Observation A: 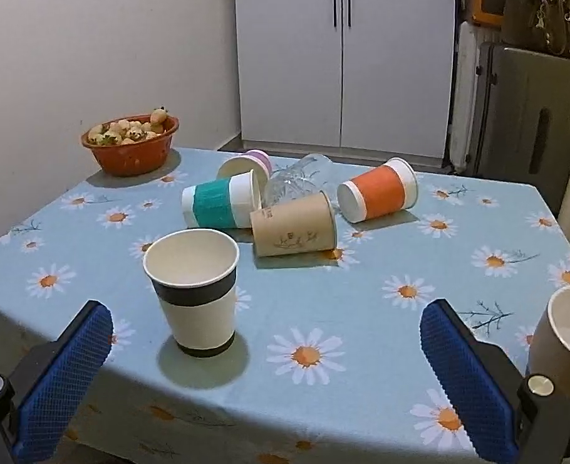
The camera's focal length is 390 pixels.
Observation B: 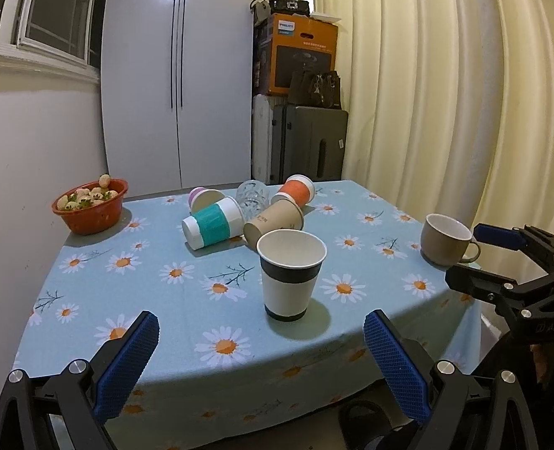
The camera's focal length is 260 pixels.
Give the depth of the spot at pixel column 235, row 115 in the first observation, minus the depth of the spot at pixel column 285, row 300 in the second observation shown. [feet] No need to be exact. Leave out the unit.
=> 5
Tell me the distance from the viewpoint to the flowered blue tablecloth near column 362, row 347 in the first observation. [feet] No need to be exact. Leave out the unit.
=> 1
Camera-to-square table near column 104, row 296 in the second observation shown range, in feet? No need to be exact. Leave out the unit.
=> 1
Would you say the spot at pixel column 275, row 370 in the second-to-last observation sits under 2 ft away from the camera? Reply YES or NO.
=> YES
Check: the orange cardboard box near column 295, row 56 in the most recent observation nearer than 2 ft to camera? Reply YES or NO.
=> NO
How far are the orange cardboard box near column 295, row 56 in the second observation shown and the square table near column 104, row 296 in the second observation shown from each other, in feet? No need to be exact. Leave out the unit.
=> 5
